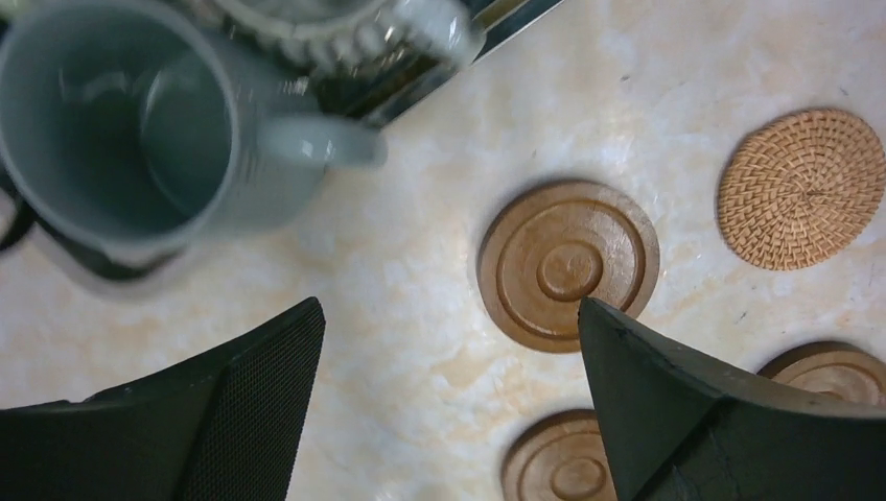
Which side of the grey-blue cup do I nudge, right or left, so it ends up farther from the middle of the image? right
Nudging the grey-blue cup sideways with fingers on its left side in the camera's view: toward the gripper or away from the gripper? toward the gripper
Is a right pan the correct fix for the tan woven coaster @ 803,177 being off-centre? yes
